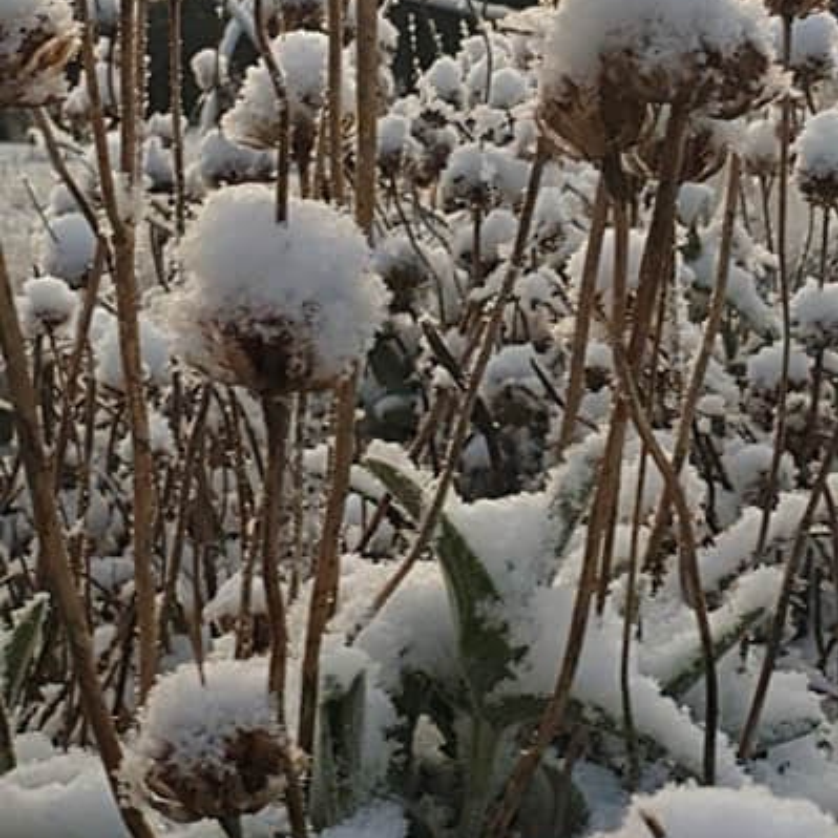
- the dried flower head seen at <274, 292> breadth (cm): 6.1
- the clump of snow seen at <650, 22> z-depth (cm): 88.2
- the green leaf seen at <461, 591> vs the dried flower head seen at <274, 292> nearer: dried flower head
